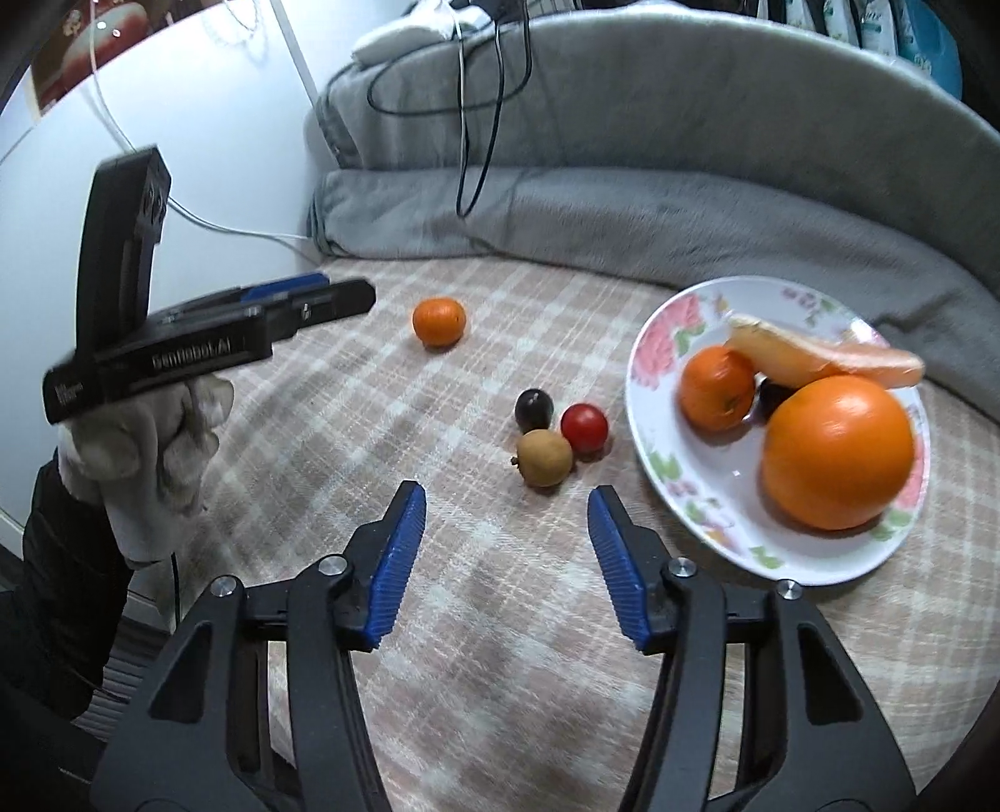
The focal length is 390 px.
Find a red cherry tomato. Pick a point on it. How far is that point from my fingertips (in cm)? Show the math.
Where the fingertips would meet: pixel (505, 500), depth ≈ 12.9 cm
Red cherry tomato: pixel (585, 424), depth ≈ 17.8 cm
Ahead = object depth − fingertip depth = 17.8 − 12.9 = 4.9 cm
Right of the fingertips ≈ 3.8 cm
Down from the fingertips ≈ -2.3 cm
Distance = √(ahead² + right² + down²) = √(4.9² + 3.8² + (-2.3)²) = 6.6 cm
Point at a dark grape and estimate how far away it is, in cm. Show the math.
Location: (532, 410)
Edge pixels: (514, 410), (553, 410)
Apparent span = 553 − 514 = 39 px
True span ≈ 2.0 cm
Distance = focal length × true span / apparent span = 390 × 2.0 / 39 = 20.0 cm
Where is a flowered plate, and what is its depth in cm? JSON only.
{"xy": [706, 483], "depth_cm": 14.7}
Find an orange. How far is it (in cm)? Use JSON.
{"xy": [717, 390], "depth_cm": 15.1}
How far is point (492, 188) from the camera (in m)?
0.285
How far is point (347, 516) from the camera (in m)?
0.196
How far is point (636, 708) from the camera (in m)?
0.108
